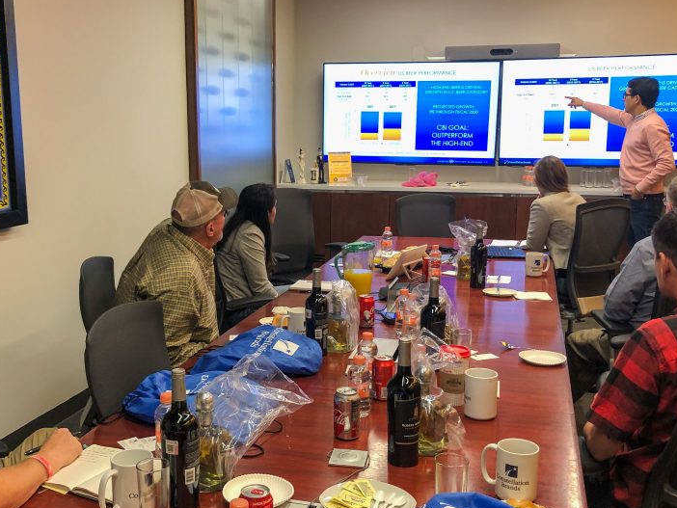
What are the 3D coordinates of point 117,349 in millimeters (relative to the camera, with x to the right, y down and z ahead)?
(-709, 306, 2365)

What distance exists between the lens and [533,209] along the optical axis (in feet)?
16.1

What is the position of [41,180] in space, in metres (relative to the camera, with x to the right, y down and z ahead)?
(-1.51, -0.38, 3.77)

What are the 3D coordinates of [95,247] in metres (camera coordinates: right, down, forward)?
(-1.41, -0.04, 4.29)

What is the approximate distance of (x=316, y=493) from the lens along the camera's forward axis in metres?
1.62

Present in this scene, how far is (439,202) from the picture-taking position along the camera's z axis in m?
5.99

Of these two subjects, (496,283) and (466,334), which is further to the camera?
(496,283)

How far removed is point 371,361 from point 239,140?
4.23 meters

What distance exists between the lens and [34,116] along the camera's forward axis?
3.69 metres

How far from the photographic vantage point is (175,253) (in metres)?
2.93

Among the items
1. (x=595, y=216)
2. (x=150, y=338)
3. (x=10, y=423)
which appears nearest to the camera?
(x=150, y=338)

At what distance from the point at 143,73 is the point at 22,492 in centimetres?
364

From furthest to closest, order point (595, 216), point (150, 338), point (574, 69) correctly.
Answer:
1. point (574, 69)
2. point (595, 216)
3. point (150, 338)

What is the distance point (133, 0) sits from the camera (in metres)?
4.58

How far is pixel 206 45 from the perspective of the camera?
5514 mm

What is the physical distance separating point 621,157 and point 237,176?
9.94ft

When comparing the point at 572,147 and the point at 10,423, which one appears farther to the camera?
the point at 572,147

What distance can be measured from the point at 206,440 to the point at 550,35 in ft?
21.1

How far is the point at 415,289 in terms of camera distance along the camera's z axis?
3.31 metres

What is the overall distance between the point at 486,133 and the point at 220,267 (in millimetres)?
4006

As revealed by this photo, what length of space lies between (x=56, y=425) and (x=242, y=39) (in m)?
3.60

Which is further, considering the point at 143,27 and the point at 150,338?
the point at 143,27

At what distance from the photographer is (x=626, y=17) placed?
22.9ft
